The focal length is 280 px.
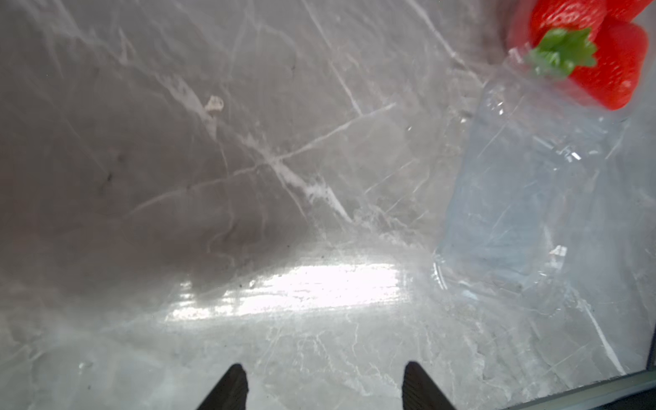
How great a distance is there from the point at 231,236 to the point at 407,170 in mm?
102

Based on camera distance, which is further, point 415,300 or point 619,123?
point 619,123

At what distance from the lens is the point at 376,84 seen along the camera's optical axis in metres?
0.151

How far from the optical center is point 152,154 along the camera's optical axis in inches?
4.92

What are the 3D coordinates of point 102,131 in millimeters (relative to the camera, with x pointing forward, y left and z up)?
(119, 94, 28)

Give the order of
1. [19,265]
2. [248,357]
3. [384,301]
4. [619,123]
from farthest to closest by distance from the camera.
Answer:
[619,123]
[384,301]
[248,357]
[19,265]

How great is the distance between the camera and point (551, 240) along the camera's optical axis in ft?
0.677

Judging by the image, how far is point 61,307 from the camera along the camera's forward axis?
0.399 feet

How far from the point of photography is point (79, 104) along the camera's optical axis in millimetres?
115

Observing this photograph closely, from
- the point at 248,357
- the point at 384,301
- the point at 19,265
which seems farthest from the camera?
the point at 384,301

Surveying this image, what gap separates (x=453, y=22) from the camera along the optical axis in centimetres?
15.9

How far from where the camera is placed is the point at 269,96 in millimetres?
136

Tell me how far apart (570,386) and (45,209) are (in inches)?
15.00

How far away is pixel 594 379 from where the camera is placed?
0.248 metres

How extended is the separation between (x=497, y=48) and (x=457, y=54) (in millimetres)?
28

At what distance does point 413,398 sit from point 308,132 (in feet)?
0.372

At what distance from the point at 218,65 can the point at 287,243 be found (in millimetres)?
84

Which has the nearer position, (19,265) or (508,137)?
(19,265)

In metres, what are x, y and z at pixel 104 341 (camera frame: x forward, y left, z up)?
(0.128, 0.104, -0.060)

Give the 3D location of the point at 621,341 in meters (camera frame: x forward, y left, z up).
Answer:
(0.253, -0.269, -0.118)

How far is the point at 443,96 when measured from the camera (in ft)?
0.536
